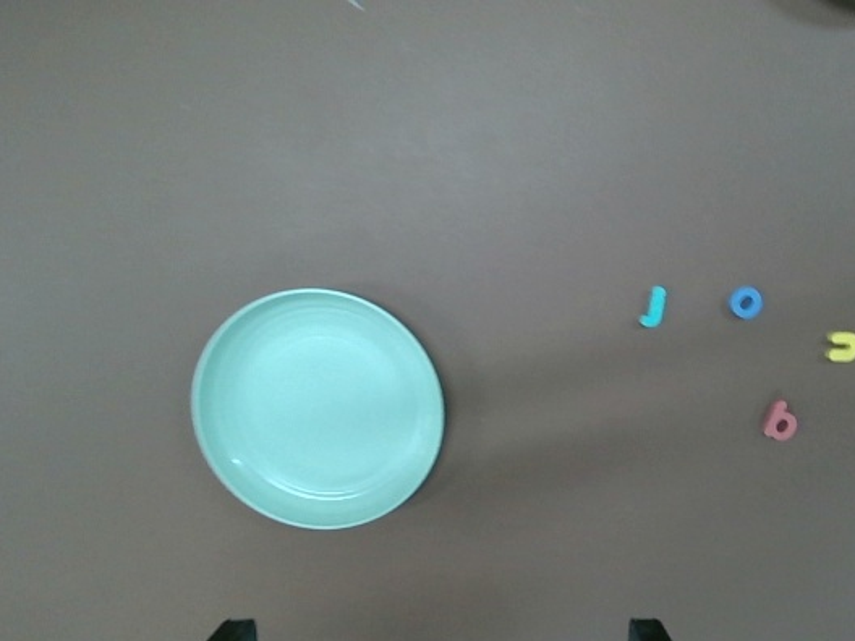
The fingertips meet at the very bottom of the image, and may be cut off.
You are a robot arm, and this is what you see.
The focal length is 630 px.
**Question:** In camera terms, does the TCP go up or down to point at the glossy round green plate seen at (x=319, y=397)?
**Answer:** up

**Question:** From the camera, how far is the glossy round green plate (mm)? Number only.
**Answer:** 517

**Question:** Which way should I jog the tool to line it up with the glossy round green plate, left or right?
**Answer:** left

